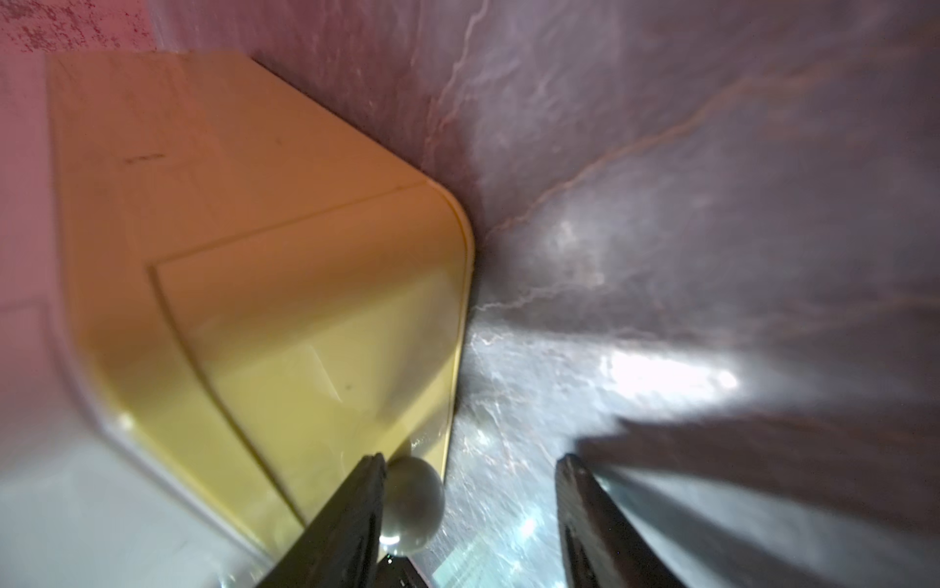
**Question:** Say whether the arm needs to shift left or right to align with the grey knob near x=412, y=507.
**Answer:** left

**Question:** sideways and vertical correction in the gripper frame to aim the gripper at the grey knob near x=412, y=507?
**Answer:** 0.018 m to the left, 0.023 m down

